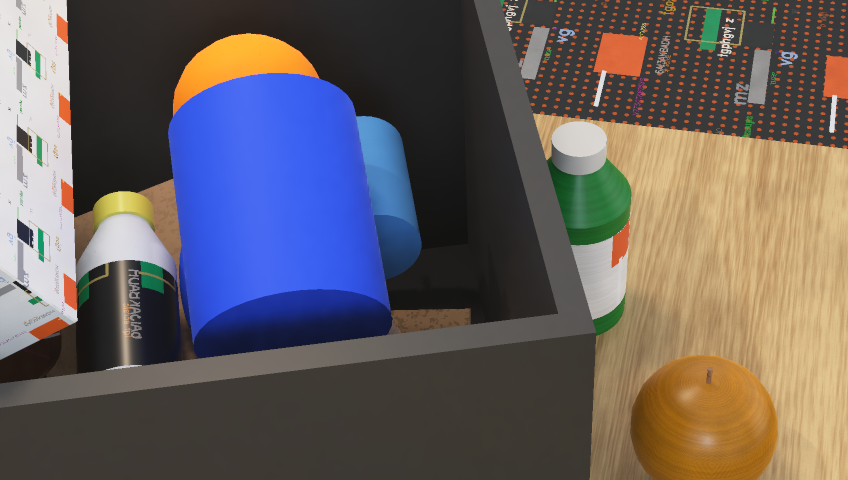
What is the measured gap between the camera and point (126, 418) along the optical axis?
0.68m

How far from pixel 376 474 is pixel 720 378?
0.22m

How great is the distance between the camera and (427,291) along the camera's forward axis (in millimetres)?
1006

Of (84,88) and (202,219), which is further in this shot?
(84,88)

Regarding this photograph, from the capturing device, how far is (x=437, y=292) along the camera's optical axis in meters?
1.00

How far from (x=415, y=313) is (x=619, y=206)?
127 millimetres

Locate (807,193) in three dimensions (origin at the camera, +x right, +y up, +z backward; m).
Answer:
(0.242, 0.029, -1.060)

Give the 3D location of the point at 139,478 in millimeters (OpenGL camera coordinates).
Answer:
(-119, -100, -702)

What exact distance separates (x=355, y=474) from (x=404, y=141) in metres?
0.30

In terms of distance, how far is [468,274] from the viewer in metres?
1.01

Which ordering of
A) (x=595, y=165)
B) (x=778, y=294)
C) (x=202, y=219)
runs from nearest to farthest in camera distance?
1. (x=202, y=219)
2. (x=595, y=165)
3. (x=778, y=294)

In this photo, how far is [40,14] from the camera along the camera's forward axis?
785 millimetres

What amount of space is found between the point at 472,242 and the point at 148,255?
0.875 feet

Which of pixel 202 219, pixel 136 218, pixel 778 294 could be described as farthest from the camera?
pixel 778 294

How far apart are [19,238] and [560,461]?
250 millimetres

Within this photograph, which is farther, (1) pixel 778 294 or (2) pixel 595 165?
(1) pixel 778 294

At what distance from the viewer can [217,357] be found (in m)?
0.68

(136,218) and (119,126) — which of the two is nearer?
(136,218)

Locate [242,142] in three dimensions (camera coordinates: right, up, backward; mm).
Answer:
(-79, 43, -734)

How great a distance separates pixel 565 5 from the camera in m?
2.67

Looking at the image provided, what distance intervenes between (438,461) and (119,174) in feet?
1.07

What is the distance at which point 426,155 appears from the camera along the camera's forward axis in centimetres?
98.1

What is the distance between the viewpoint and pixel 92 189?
3.166ft
